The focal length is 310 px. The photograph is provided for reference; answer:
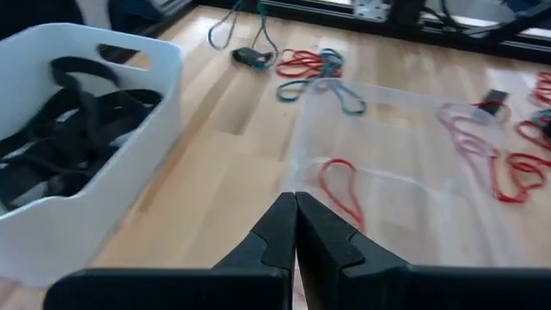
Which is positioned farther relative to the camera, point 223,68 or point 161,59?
point 223,68

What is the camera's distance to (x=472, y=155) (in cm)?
31.8

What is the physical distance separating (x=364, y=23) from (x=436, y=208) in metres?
0.375

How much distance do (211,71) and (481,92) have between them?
0.361 metres

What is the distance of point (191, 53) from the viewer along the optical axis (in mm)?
423

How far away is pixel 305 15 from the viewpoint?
53.9 cm

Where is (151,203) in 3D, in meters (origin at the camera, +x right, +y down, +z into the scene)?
(-0.097, 0.038, 0.239)

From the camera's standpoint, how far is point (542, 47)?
511mm

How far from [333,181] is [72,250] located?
0.655ft

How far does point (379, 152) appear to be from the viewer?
0.308m

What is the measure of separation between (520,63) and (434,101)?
234mm

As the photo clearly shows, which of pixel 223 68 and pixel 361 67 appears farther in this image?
pixel 361 67

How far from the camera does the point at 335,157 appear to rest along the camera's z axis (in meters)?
0.298

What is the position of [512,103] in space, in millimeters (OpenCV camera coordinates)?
(309, -67, 403)

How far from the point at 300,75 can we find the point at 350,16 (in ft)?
0.687

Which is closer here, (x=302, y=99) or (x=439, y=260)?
(x=439, y=260)

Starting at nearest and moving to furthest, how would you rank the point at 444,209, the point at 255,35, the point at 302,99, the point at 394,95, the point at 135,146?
the point at 135,146 < the point at 444,209 < the point at 302,99 < the point at 394,95 < the point at 255,35

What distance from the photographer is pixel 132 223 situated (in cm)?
22.4

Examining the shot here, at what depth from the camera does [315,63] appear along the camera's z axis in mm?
432

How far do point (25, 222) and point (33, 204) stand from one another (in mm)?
10

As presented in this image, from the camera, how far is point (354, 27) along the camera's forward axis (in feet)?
1.740

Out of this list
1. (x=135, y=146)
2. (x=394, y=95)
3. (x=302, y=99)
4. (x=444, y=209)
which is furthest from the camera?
(x=394, y=95)

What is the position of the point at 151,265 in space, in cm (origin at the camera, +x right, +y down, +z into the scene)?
(-8.3, 7.4, 20.3)
